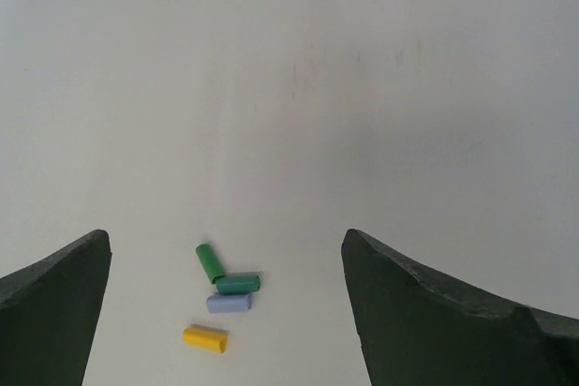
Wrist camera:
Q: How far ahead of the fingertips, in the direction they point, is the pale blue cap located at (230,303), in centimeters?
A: 3.7 cm
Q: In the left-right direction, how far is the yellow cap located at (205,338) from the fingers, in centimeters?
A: left: 1.6 cm
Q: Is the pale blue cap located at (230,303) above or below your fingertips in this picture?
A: below
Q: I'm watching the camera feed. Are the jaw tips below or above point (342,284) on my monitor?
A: above
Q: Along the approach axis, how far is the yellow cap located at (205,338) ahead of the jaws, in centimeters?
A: 1.6 cm
